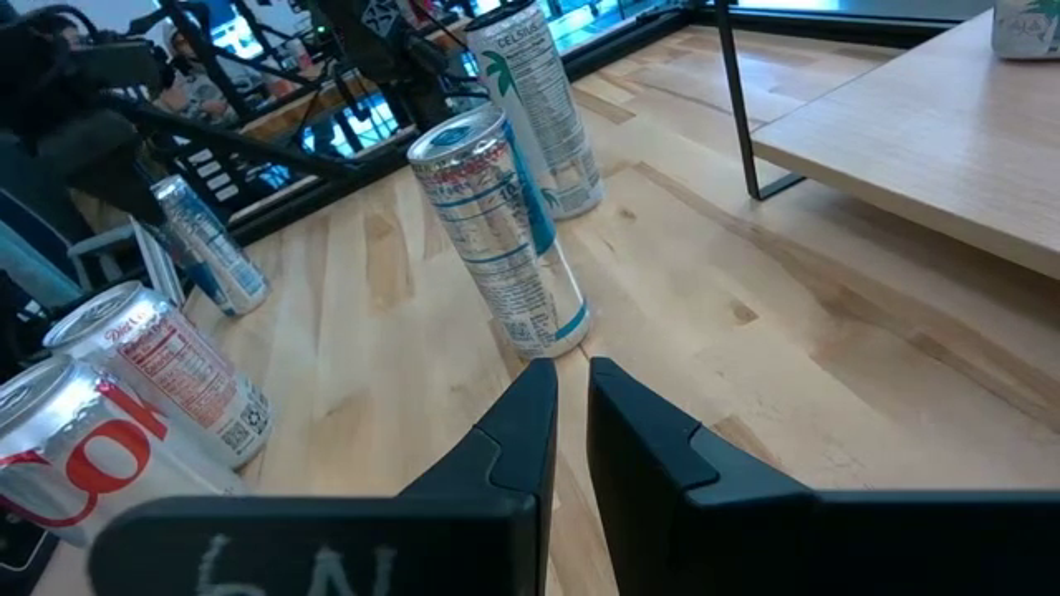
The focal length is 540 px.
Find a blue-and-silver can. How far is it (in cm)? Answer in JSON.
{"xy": [204, 249], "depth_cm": 49.6}
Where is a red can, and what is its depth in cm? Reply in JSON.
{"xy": [96, 456], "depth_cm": 21.3}
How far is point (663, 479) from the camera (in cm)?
6.3
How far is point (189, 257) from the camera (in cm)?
49.6
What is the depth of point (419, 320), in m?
0.38
